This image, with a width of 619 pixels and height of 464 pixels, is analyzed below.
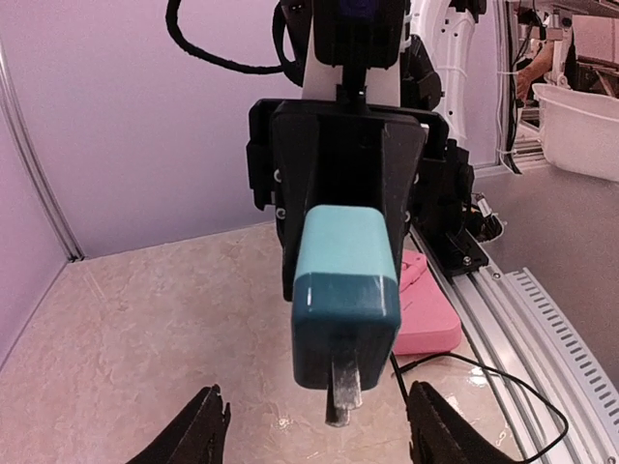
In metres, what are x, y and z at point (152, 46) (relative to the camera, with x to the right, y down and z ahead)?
(-0.286, -0.337, 0.511)

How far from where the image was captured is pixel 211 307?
17.89 inches

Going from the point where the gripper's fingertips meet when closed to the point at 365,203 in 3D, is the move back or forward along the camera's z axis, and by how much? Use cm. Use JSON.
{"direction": "forward", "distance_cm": 7.4}

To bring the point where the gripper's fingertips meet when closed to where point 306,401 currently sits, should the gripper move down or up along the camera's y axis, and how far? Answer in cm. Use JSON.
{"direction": "down", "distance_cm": 11.8}

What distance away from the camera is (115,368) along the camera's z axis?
1.230ft

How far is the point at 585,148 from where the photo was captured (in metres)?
0.535

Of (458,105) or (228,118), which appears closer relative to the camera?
(458,105)

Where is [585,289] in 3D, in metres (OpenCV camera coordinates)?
(0.361, 0.075, 0.343)

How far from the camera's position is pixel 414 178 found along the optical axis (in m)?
0.127

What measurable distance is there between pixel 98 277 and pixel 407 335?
559mm

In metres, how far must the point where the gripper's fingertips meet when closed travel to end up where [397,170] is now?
0.087

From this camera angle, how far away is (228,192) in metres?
0.674

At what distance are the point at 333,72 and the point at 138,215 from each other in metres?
0.650

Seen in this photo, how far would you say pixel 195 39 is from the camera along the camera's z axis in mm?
514

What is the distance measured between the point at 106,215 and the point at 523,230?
82.1 centimetres

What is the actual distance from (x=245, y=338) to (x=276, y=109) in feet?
1.036

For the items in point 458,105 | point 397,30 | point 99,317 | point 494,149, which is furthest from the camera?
point 494,149

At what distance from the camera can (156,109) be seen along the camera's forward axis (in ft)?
1.878

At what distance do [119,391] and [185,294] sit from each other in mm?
184

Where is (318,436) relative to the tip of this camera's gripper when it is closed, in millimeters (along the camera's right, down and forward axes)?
(6, 138, 184)

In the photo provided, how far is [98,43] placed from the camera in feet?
1.608

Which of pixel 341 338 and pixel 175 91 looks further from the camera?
pixel 175 91

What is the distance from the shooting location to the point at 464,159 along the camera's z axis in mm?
412

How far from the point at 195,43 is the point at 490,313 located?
2.030 feet

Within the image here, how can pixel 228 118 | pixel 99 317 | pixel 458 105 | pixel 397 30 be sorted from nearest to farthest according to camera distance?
pixel 397 30 < pixel 458 105 < pixel 99 317 < pixel 228 118

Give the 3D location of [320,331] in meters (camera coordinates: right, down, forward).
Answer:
(0.002, 0.022, 0.076)
